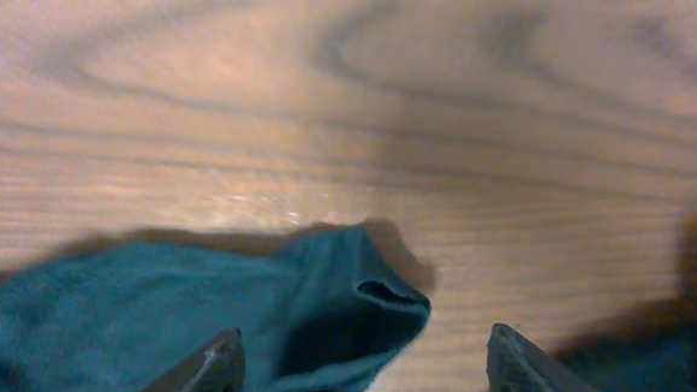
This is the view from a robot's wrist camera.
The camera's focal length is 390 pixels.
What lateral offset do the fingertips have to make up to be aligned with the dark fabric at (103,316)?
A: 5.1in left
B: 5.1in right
A

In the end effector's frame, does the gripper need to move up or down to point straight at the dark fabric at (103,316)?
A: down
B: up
A

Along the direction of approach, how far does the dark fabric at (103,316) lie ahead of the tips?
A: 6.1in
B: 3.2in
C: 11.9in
B

